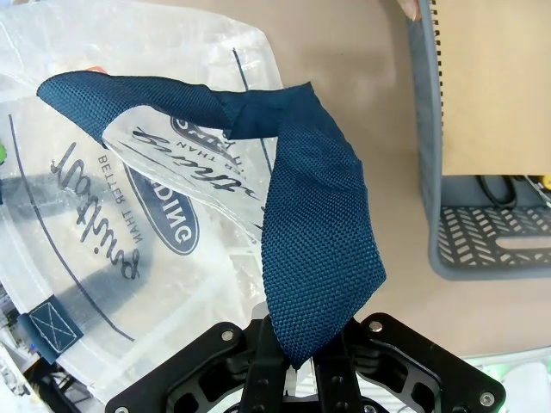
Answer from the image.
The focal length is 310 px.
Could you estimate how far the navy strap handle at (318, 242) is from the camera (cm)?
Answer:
10.2 cm
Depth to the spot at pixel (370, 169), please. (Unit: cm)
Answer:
32.4 cm
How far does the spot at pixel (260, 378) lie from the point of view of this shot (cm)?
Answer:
7.8 cm
